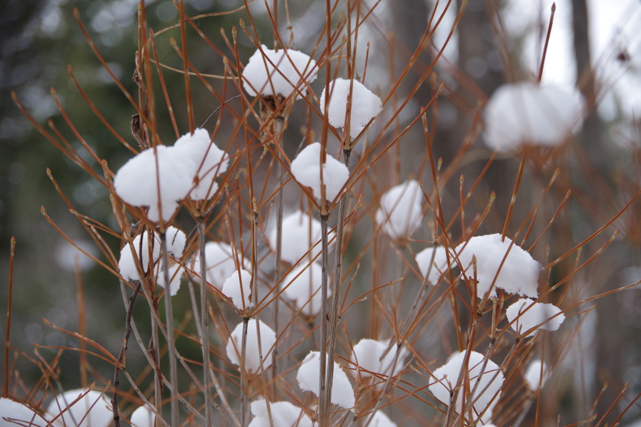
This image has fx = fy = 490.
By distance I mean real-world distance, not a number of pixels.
distance from the spot at pixel <255, 85> to the spot at pixel <139, 176> = 15.3 cm
distance camera to the spot at pixel <255, 85> = 41.2 cm
farther from camera (the dried plant stem located at <277, 277> vs the spot at pixel <141, 168>) = The dried plant stem located at <277, 277>
closer to camera (the white snow cap located at <531, 115> vs the spot at pixel <139, 176>) = The spot at pixel <139, 176>
viewer distance to the spot at pixel <512, 280> = 34.1 cm
